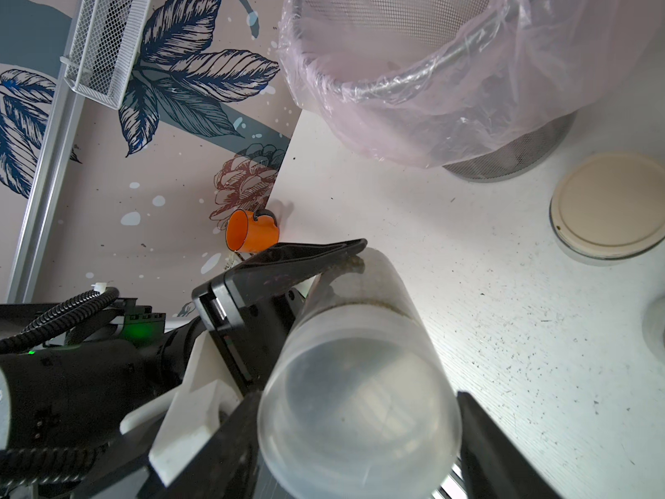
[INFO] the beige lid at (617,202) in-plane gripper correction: right: 20.7 cm and up: 1.7 cm
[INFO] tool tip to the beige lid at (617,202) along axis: 15.4 cm
